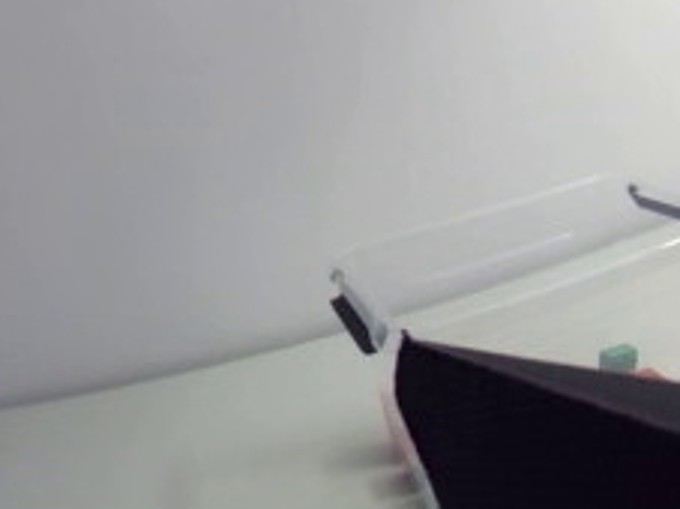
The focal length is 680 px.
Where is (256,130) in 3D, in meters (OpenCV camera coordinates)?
(-0.095, -0.142, 0.763)

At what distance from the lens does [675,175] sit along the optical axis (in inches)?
37.22

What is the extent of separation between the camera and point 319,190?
0.80 m

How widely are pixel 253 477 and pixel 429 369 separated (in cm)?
50.6

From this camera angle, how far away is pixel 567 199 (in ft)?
1.90

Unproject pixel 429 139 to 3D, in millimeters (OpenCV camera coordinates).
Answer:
(113, -138, 822)

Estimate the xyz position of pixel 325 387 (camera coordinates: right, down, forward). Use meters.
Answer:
(-0.012, 0.140, 0.706)

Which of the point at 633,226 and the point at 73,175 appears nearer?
the point at 633,226

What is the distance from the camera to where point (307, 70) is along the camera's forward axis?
76.2cm

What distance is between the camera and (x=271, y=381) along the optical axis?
29.09 inches

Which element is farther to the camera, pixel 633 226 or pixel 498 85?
pixel 498 85

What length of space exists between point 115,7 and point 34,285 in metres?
0.34

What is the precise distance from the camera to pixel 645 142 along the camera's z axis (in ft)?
3.00

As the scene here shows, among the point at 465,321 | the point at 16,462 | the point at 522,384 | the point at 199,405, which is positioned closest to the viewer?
the point at 522,384

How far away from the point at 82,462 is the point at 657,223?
1.883 feet

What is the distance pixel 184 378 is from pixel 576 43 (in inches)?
26.10

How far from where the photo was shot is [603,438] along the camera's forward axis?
0.06 meters

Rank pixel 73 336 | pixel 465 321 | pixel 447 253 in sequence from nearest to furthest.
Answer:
pixel 465 321, pixel 447 253, pixel 73 336

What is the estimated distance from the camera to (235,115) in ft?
2.47

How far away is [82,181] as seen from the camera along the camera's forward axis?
2.381ft

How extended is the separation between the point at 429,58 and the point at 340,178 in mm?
183

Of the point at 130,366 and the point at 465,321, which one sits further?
the point at 130,366

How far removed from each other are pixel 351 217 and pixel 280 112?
0.15 meters
